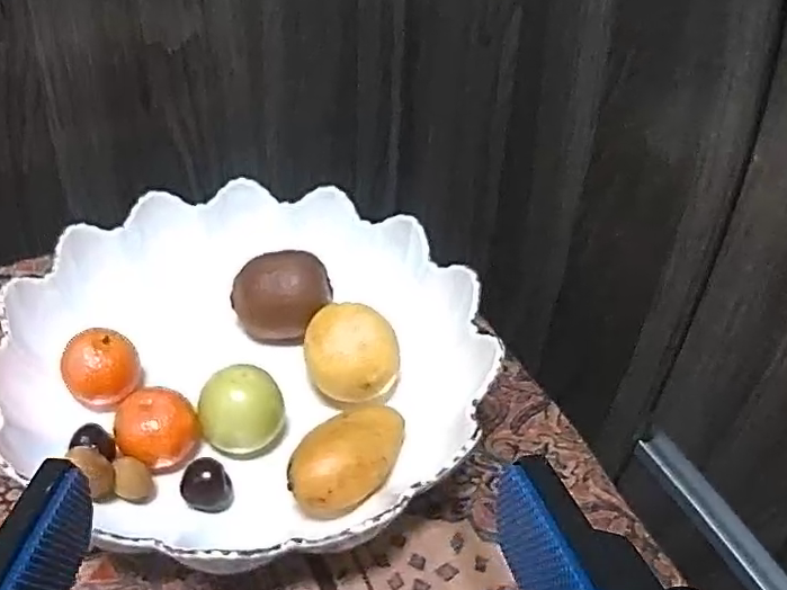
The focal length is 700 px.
(1) To guard the metal strip against a sideways collision with the green fruit at (241, 404), on which side of the metal strip should a bumper go, right or left?
Solution: left
(2) In a NumPy image array indexed as img[row, col] with row 0 at the top, is the row index of the metal strip smaller than that of the green fruit at (241, 404)?
Solution: no
(3) To get the green fruit at (241, 404) out of the picture by the shortest sideways route, do I slide it left or right?
Solution: left
(4) If someone named the wrong side of the mango for the metal strip from the camera's view, which side would the error say: right or left?
Solution: left
(5) Drag the white scalloped bowl at (171, 256) horizontally toward the nearest side edge of the frame. Which of its sides is at the back, right or left?
Solution: right
